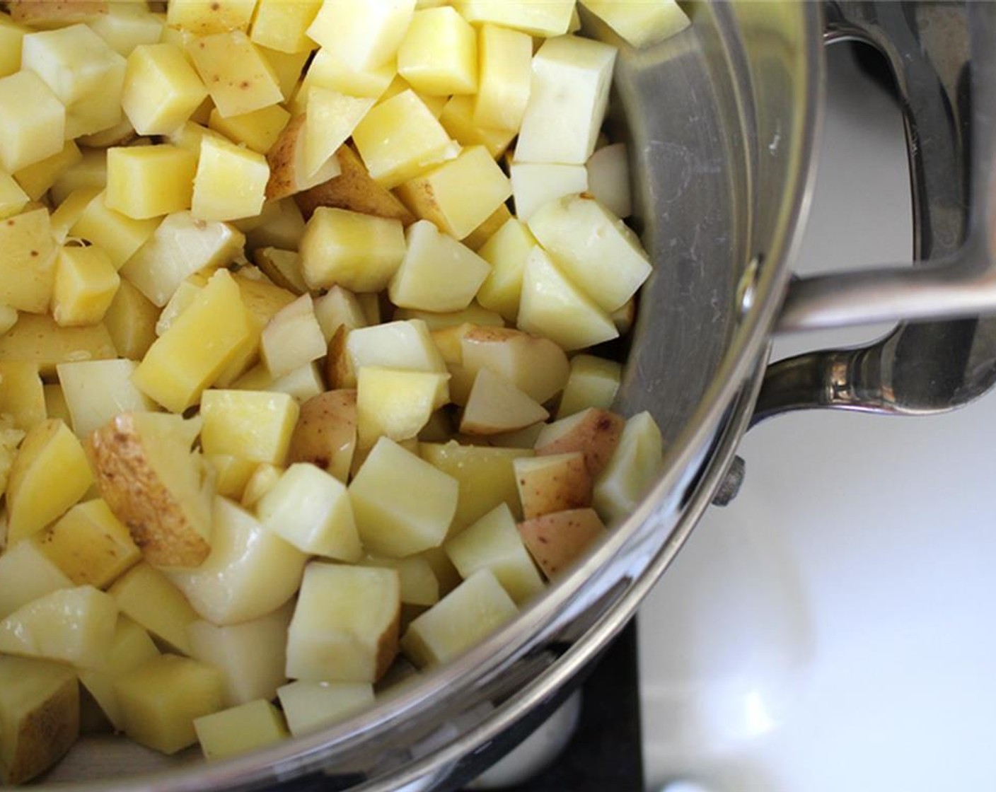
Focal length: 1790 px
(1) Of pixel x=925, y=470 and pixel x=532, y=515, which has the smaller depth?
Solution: Pixel x=532, y=515.
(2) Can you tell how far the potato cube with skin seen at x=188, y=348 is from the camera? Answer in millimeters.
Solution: About 371 mm.
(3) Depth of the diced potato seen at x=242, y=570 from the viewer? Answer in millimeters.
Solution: About 349 mm.
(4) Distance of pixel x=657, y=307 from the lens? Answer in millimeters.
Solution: About 390 mm.
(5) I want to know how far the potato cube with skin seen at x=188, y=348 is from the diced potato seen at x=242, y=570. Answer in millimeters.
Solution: About 51 mm.
